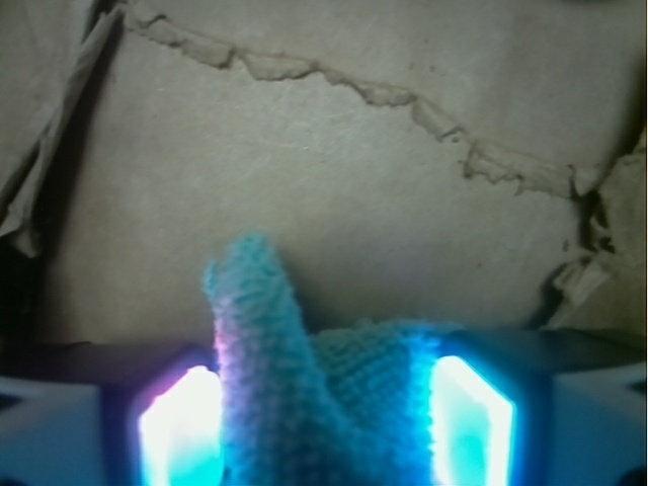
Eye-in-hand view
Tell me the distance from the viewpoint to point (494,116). About 6.0 cm.
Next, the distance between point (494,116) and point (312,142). About 3.4 cm.
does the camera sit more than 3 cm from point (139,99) Yes.
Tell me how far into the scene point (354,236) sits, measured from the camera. About 6.6 cm.
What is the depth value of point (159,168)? About 6.6 cm.
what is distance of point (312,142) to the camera About 6.4 cm.
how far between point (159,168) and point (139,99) About 1.4 cm.
